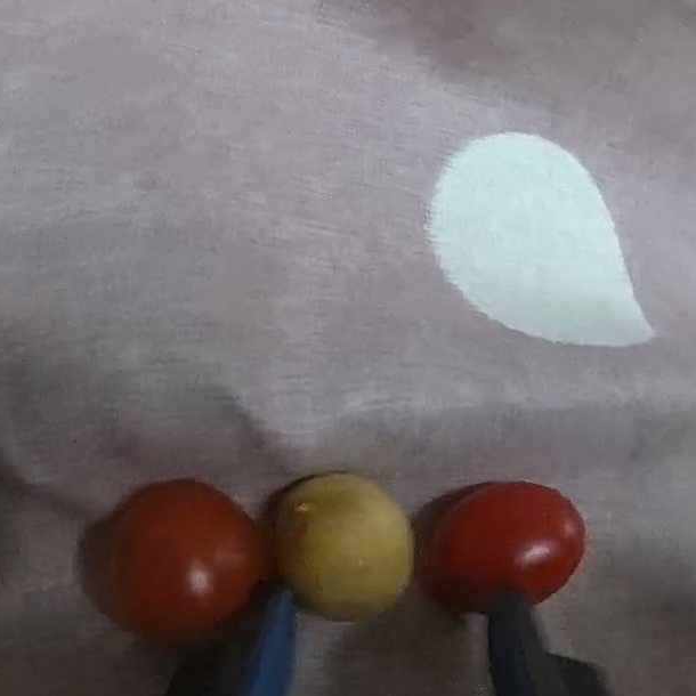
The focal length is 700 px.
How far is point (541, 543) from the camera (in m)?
0.127
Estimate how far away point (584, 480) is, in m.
0.144
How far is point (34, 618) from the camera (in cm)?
11.0
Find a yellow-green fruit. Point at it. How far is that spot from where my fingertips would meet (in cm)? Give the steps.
Where the fingertips would meet: at (395, 609), depth ≈ 13.1 cm
Yellow-green fruit: at (341, 533), depth ≈ 11.4 cm
Forward = object depth − fingertip depth = 11.4 − 13.1 = -1.7 cm
Right of the fingertips ≈ -0.9 cm
Down from the fingertips ≈ -1.7 cm
Straight-line distance = √(forward² + right² + down²) = √((-1.7)² + (-0.9)² + (-1.7)²) = 2.6 cm
